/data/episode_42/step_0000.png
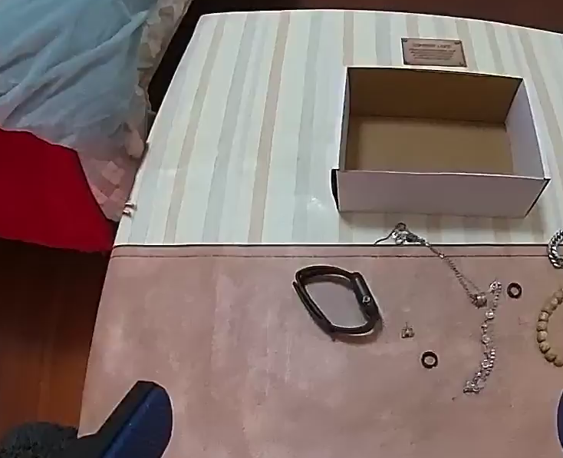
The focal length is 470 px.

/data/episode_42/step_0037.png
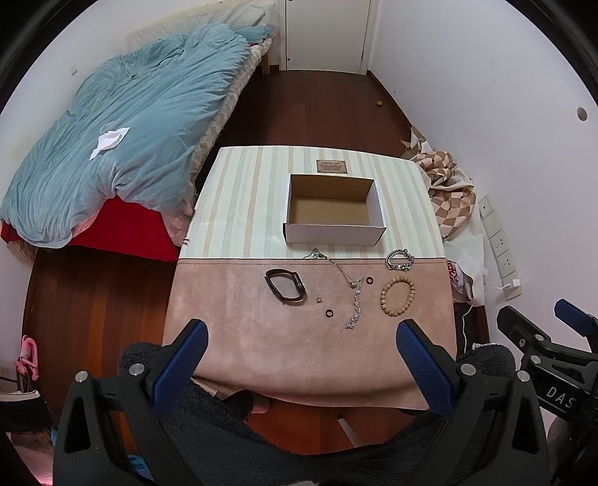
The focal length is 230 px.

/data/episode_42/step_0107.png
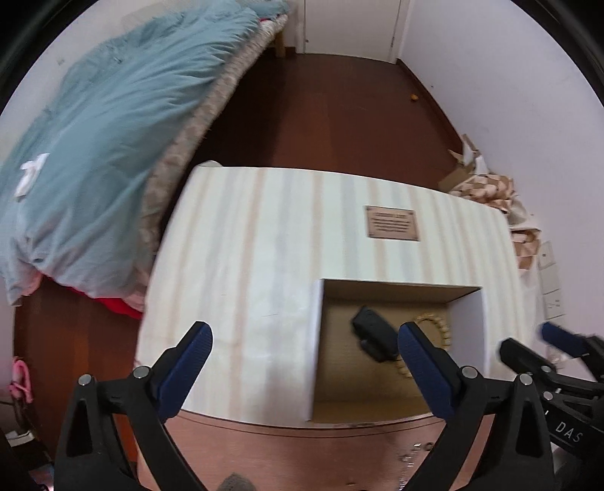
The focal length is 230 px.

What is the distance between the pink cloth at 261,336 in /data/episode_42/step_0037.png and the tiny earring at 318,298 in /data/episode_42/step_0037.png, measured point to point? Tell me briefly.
Around 12.1 cm, point to point.
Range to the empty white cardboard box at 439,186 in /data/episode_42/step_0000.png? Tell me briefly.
I'd say 37.4 cm.
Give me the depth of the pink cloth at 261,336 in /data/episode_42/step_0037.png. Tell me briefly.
The pink cloth at 261,336 in /data/episode_42/step_0037.png sits about 36.8 cm away.
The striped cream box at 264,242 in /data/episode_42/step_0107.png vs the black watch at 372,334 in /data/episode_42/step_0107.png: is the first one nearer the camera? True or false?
False
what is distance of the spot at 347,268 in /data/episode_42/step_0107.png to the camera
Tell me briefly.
Maybe 27.0 cm.
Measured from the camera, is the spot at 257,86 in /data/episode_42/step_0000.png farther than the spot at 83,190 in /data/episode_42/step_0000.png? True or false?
False
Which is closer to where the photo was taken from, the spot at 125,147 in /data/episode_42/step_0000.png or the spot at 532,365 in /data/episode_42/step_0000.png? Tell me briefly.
The spot at 532,365 in /data/episode_42/step_0000.png.
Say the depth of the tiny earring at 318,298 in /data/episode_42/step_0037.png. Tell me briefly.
40.0 cm from the camera.
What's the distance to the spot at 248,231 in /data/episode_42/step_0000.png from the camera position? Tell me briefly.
The spot at 248,231 in /data/episode_42/step_0000.png sits about 43.9 cm away.
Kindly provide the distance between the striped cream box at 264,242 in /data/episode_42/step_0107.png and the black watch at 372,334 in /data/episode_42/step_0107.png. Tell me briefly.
~16.6 cm
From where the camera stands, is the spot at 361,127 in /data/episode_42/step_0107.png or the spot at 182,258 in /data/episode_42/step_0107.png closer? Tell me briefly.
Looks like the spot at 182,258 in /data/episode_42/step_0107.png.
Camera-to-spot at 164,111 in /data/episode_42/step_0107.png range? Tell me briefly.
It's about 28.1 cm away.
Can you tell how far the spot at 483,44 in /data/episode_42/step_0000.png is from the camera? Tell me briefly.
About 51.2 cm.
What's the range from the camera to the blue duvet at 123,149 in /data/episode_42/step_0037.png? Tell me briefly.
That's 37.0 cm.
